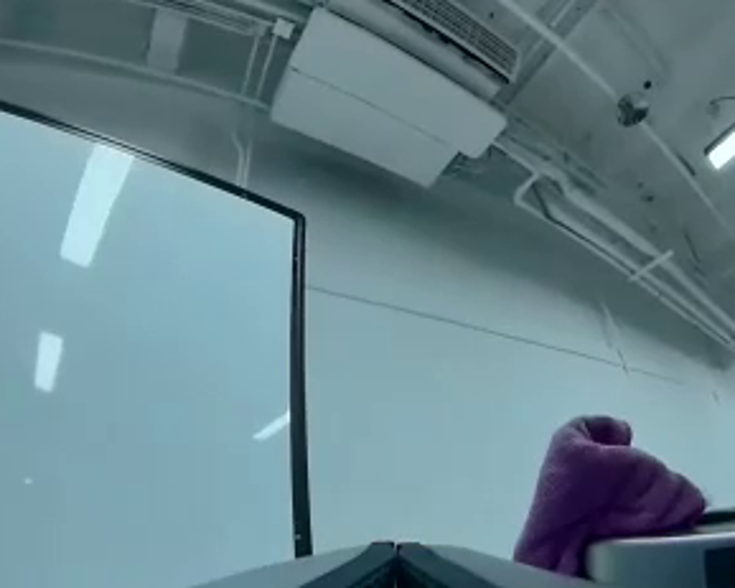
I'd like the distance from the camera to pixel [578, 263]. Measure in m. Number only.

2.89

Checking: how far is pixel [624, 128] from my camera right now? Measure in m. Number only.

2.56

Compared with pixel [708, 579], is pixel [240, 146] closer to the camera?

No.

Relative to the camera, is pixel [604, 268] farther off than pixel [484, 98]?

Yes.

At what distance from the camera does pixel [441, 77] appear? Measure in m. Number only.

1.55

